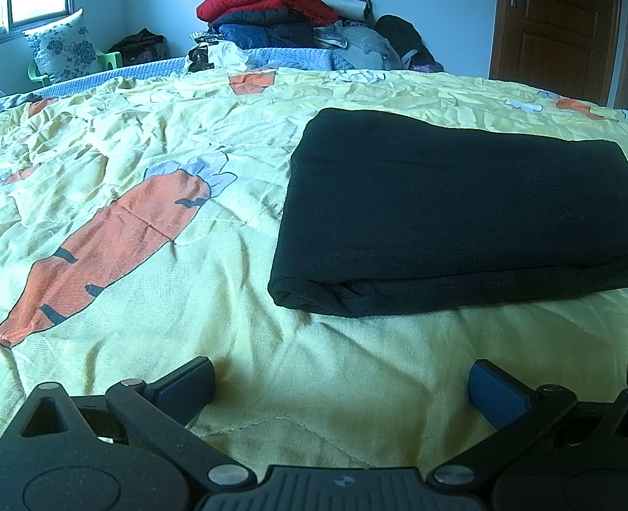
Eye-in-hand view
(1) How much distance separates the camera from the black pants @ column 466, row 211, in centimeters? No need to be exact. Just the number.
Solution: 19
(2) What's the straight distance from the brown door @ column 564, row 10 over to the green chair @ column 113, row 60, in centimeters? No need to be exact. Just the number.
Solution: 273
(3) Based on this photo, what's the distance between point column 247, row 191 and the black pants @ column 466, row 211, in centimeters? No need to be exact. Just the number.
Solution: 15
